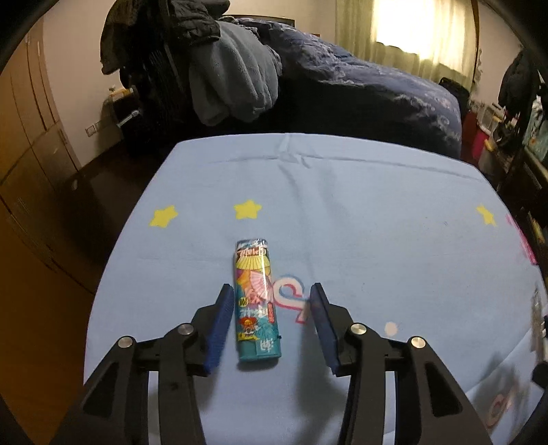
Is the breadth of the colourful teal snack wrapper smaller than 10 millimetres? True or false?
False
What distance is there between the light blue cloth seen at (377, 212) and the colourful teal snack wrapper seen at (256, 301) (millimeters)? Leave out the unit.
133
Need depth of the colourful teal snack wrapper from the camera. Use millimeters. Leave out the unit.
114
